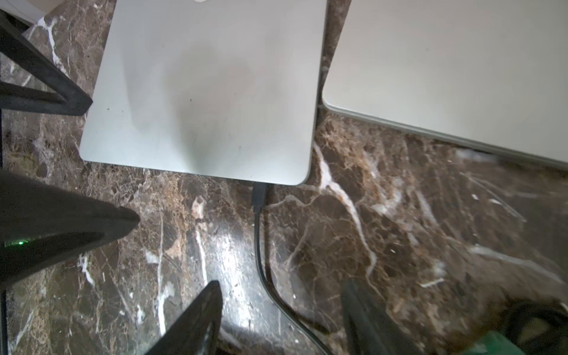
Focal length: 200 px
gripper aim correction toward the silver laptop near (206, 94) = Left: 61 millimeters; up: 72 millimeters.
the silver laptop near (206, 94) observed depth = 156 millimeters.
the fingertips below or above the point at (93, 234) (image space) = Below.
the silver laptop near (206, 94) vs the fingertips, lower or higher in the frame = Higher.
